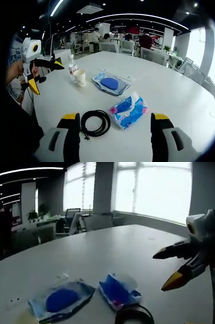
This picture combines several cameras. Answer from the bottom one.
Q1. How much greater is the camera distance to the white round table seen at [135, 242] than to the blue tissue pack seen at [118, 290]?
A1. Approx. 0.486 metres.

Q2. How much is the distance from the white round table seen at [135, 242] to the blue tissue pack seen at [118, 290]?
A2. Approx. 0.537 metres.

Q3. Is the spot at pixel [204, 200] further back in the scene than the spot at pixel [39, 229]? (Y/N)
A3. Y.

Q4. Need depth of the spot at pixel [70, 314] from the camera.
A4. Approx. 0.283 metres.

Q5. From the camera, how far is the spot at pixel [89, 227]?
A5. Approx. 1.660 metres.

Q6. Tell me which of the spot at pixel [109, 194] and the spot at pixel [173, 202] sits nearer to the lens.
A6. The spot at pixel [173, 202].

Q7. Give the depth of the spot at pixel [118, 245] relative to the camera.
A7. Approx. 0.789 metres.

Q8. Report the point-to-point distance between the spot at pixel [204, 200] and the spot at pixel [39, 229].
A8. Approx. 2.245 metres.

